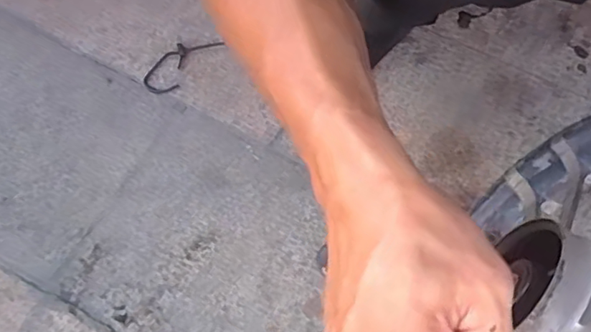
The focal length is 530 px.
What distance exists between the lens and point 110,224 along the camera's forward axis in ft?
1.541

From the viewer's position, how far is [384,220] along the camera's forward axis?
21.6 centimetres

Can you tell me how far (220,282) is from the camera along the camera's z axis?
0.456 metres

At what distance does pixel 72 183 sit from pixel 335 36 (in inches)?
12.53

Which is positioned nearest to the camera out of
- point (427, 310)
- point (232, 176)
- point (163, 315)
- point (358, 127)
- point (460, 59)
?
point (427, 310)

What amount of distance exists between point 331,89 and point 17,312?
0.346 metres

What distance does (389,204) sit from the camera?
0.218 m

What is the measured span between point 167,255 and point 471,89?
0.331m

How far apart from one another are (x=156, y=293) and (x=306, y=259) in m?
0.126

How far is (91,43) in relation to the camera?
52.9 centimetres

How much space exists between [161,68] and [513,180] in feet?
1.115

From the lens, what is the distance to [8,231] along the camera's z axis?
0.463 metres

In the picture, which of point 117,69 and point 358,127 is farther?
point 117,69

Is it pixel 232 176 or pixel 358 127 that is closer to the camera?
pixel 358 127

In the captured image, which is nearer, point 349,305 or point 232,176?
point 349,305

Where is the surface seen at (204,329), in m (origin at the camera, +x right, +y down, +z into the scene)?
(-0.072, 0.130, 0.441)

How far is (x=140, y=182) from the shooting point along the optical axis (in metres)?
0.485

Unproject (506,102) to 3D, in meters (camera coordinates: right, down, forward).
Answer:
(0.209, -0.063, 0.520)

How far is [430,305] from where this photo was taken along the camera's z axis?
0.653ft

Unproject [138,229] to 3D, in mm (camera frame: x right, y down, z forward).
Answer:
(-135, 54, 470)

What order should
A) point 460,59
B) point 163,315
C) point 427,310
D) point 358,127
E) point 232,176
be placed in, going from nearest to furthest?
point 427,310
point 358,127
point 163,315
point 232,176
point 460,59

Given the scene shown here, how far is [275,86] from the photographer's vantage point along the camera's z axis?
25.8 cm

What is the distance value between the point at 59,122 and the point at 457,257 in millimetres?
414
